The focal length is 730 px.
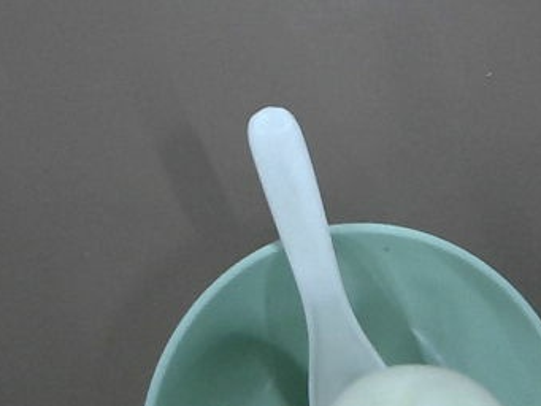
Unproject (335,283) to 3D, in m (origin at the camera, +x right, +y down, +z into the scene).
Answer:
(0.022, 0.026, 0.243)

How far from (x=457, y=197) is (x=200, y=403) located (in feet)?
0.418

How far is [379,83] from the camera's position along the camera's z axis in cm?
30.7

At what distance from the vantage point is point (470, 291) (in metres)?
0.242

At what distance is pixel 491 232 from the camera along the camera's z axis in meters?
0.291

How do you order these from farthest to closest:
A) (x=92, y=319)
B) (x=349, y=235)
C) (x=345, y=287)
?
1. (x=92, y=319)
2. (x=345, y=287)
3. (x=349, y=235)

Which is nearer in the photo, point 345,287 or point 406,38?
point 345,287

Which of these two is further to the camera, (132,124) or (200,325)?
(132,124)

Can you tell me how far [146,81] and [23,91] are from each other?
5.0 cm

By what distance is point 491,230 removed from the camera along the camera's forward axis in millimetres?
292

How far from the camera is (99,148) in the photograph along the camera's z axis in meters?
0.306

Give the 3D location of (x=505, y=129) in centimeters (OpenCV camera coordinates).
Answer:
(9.9, -3.1, 30.0)

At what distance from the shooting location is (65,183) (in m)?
0.304

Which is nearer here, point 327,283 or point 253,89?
point 327,283

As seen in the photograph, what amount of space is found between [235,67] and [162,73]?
0.031 meters

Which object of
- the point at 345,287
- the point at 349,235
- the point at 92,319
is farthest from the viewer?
the point at 92,319

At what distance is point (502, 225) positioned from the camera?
29.2 cm

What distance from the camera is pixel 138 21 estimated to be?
1.041ft

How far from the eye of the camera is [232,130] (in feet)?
1.002

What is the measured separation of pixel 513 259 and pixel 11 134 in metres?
0.209

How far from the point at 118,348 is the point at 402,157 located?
134 millimetres

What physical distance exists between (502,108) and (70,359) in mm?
199

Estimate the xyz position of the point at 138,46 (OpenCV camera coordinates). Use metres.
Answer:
(-0.056, -0.067, 0.315)
